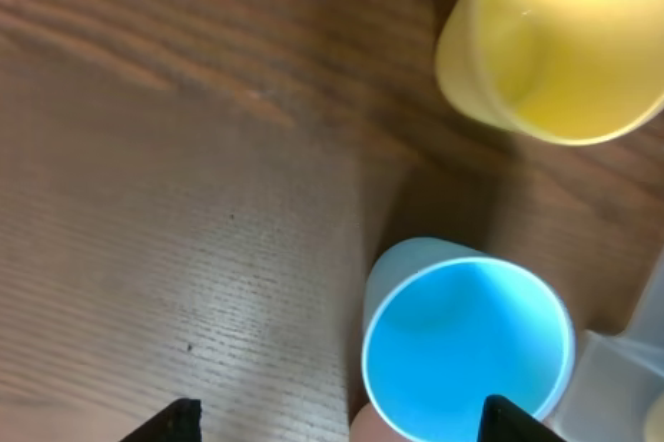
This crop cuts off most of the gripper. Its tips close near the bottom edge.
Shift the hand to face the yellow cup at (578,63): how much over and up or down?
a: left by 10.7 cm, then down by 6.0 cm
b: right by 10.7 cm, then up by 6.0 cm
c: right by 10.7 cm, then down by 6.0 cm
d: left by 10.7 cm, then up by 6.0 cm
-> b
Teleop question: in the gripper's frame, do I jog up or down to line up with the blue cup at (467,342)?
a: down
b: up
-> a
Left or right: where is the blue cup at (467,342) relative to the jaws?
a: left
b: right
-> b
